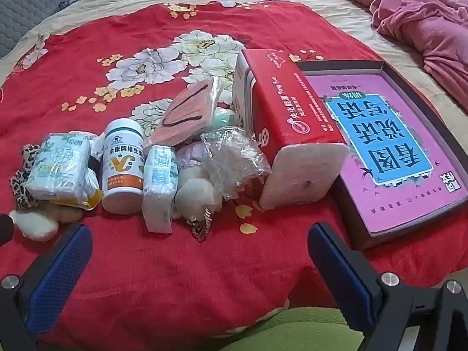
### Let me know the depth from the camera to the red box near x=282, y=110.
About 23.3 cm

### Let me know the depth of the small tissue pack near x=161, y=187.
About 21.4 cm

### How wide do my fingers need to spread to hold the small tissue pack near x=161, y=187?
About 2.9 cm

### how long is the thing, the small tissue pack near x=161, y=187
About 8.6 cm

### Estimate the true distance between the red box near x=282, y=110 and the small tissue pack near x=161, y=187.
About 12.7 cm

